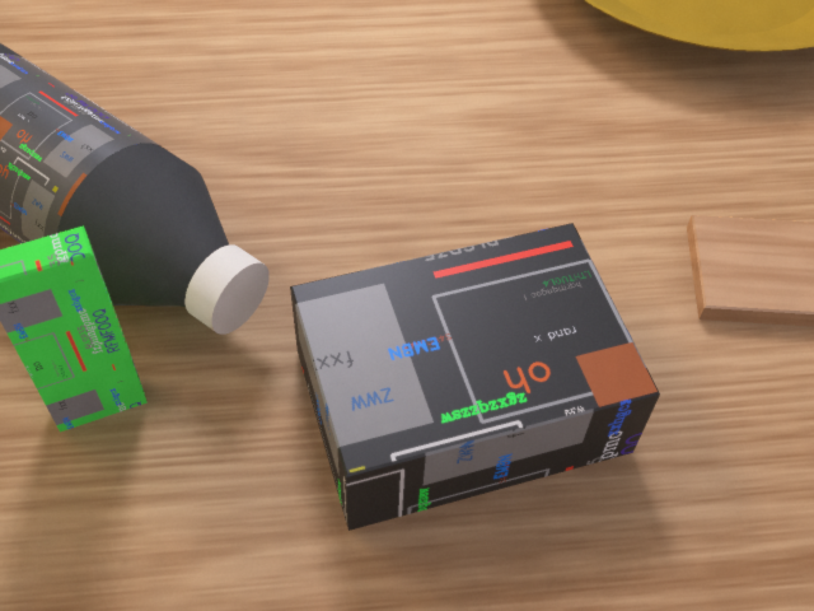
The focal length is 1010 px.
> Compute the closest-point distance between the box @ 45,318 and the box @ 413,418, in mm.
About 58 millimetres
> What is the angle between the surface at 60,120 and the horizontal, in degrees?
About 8 deg
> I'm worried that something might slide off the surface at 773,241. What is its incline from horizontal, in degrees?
About 0 deg
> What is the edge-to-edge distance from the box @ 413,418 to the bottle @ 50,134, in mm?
About 17 millimetres
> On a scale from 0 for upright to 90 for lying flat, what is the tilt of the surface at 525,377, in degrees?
About 90 deg
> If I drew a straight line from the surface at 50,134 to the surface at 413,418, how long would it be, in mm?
About 170 millimetres
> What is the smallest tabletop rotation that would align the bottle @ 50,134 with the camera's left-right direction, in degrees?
About 37 deg
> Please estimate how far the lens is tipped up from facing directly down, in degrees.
About 35 deg
